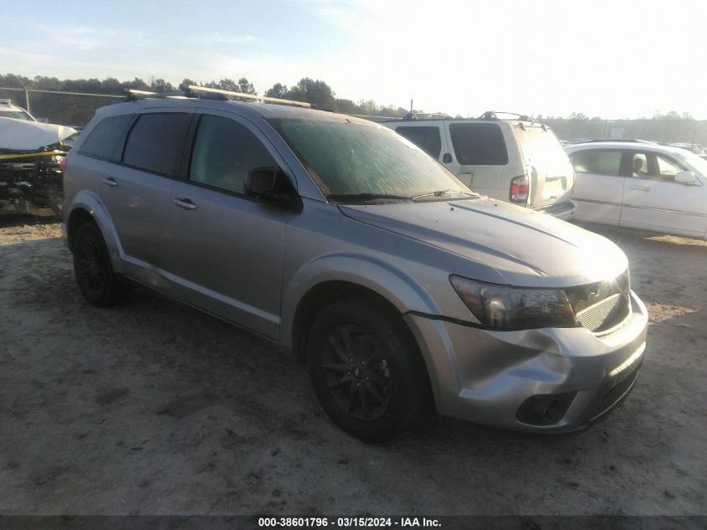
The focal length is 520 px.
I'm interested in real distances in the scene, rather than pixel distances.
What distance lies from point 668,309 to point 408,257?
4.05 meters

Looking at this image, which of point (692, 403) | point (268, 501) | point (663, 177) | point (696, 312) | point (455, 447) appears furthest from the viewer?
point (663, 177)

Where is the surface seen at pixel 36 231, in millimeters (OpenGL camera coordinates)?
(-4708, 497, -7789)

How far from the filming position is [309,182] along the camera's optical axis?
3029 millimetres

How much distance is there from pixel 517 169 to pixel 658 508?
494cm

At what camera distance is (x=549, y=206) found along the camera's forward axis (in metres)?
7.02

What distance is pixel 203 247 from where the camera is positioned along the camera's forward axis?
3.43 m

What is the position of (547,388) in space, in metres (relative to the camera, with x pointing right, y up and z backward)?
(0.85, -0.54, -2.29)

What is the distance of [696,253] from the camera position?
26.4 feet

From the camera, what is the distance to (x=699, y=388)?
11.9ft

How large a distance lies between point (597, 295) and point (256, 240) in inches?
74.7

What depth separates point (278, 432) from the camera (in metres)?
2.93

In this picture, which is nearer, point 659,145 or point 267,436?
point 267,436

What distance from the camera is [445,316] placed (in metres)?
2.38

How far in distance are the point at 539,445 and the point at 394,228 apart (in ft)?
4.85

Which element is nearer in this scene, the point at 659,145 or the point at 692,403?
the point at 692,403

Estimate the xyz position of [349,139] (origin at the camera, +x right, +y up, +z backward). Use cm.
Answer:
(-3, 86, -360)

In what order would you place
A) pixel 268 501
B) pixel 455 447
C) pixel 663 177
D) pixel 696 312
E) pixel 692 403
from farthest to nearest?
pixel 663 177
pixel 696 312
pixel 692 403
pixel 455 447
pixel 268 501

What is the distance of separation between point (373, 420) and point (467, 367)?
25.0 inches

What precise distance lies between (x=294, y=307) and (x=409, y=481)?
110 cm

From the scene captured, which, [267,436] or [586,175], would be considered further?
[586,175]

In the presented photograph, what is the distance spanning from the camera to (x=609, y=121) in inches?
974

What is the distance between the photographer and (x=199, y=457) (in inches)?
105
